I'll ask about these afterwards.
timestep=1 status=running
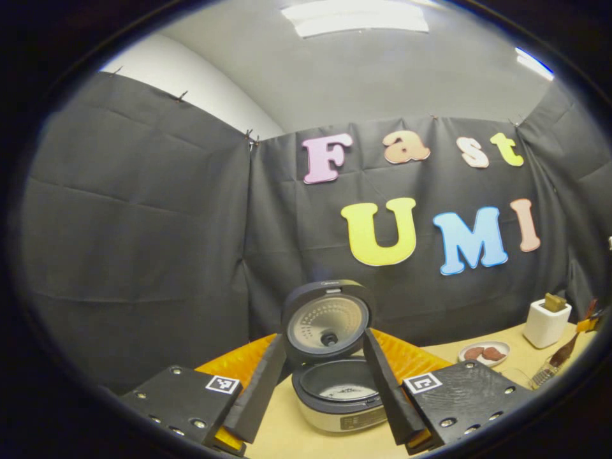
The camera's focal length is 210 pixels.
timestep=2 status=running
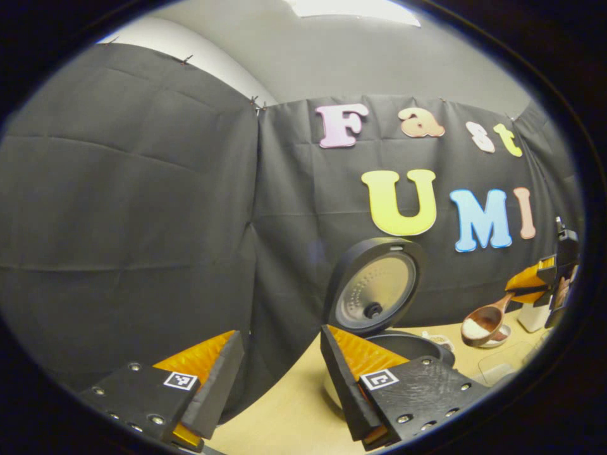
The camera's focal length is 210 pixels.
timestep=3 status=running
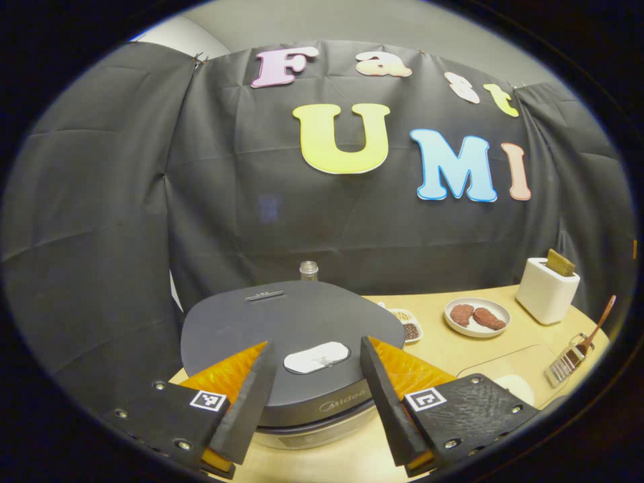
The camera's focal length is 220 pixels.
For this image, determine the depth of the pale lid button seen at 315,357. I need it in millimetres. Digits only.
151
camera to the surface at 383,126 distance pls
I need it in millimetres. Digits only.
653
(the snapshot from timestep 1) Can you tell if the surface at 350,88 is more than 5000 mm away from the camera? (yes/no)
no
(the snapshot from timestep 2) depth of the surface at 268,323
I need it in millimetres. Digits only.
916
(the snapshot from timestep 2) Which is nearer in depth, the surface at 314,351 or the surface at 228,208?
surface at 314,351
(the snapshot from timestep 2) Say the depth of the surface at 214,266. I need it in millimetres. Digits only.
737
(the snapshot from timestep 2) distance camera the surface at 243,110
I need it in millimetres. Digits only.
991
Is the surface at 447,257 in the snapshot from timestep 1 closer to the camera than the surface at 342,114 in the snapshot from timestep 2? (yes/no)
yes
